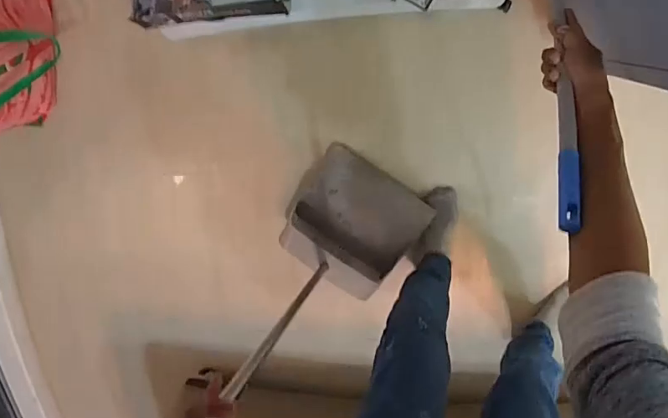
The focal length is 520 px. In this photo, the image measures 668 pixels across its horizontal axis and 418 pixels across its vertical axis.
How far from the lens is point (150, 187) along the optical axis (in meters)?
1.16

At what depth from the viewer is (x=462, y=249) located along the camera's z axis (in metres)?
1.05

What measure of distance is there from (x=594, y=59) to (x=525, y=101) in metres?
0.46

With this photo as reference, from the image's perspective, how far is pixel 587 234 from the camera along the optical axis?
405mm

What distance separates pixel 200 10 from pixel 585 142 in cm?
69.9

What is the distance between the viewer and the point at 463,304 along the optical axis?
1.07 metres

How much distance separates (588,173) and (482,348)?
73.3 cm

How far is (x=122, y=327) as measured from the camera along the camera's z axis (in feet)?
4.29

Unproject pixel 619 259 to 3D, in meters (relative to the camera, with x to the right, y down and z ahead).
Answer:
(0.229, 0.043, 0.369)

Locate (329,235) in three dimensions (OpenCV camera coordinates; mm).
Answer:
(-8, 51, 979)

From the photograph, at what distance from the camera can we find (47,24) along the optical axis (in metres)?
1.02

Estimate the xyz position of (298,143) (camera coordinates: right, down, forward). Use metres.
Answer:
(-0.074, -0.136, 1.069)

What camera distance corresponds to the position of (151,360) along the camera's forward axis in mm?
1358

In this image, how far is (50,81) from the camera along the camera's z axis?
3.500 ft

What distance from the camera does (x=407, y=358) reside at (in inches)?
26.44
